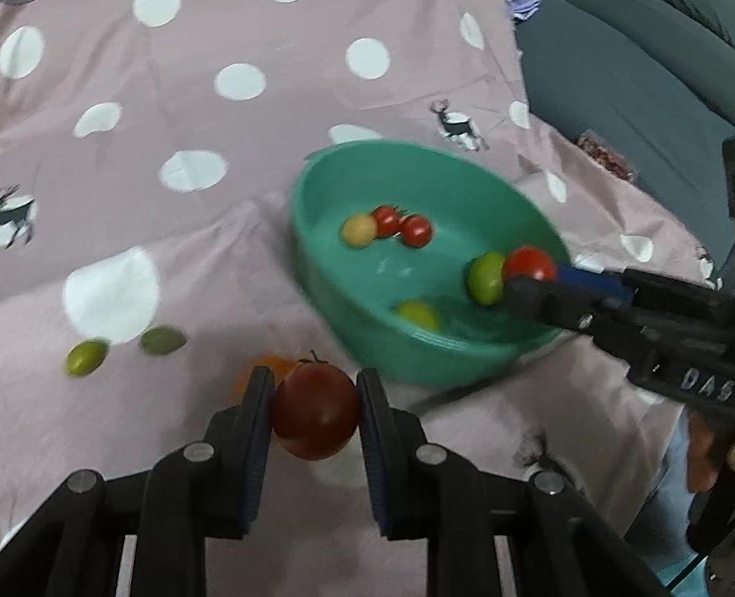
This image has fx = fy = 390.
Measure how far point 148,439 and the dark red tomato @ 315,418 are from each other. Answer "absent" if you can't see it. 5.8 in or so.
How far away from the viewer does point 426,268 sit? The camera is 13.2 in from point 426,268.
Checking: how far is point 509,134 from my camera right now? Approximately 23.4 in.
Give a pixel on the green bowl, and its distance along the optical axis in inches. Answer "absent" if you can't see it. 319,272, 7.9 in
